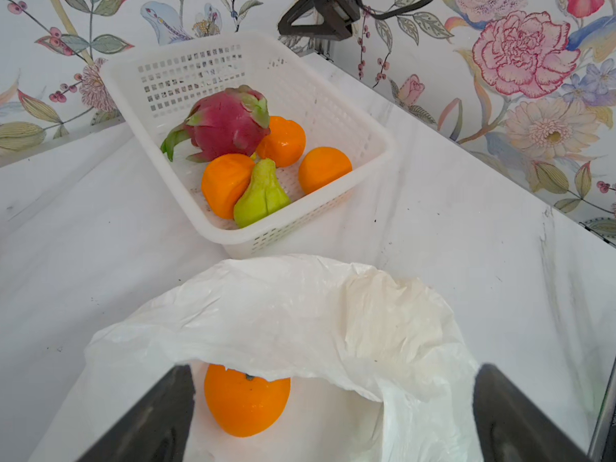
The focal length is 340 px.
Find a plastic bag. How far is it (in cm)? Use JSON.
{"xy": [385, 455], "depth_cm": 22.9}
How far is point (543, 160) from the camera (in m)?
0.614
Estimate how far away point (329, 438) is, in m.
0.316
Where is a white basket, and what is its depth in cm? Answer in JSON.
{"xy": [157, 81], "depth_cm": 51.7}
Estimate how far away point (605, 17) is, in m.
0.475
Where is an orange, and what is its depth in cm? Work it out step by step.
Location: (245, 400)
Opposite edges: (205, 396), (282, 411)
Size in pixels = √((282 − 205)² + (411 − 396)²) = 78 px
Physical size ≈ 6.7 cm
Distance = focal length × physical size ÷ size in pixels = 340 × 6.7 ÷ 78 = 29.2 cm
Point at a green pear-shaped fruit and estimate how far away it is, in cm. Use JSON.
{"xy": [262, 200], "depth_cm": 39.7}
